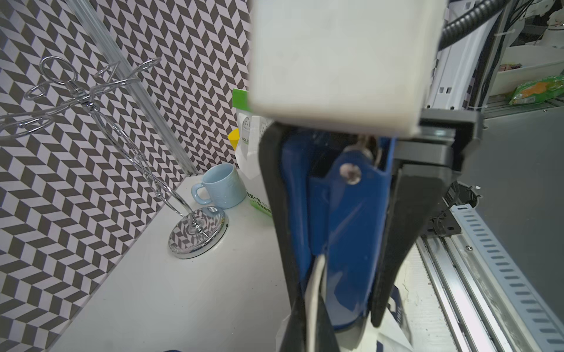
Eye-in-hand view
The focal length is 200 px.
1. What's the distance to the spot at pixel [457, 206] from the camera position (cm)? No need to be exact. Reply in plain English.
The spot at pixel [457, 206] appears at a camera distance of 39 centimetres.
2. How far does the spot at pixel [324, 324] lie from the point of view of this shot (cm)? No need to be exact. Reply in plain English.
The range from the camera to the spot at pixel [324, 324] is 7 centimetres.
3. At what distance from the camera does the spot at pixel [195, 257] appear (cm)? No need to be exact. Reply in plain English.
From where the picture was taken, the spot at pixel [195, 257] is about 46 centimetres away.
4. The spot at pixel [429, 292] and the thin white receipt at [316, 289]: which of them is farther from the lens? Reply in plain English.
Of the spot at pixel [429, 292] and the thin white receipt at [316, 289], the one farther from the camera is the spot at pixel [429, 292].
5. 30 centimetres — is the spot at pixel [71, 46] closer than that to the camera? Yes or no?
no
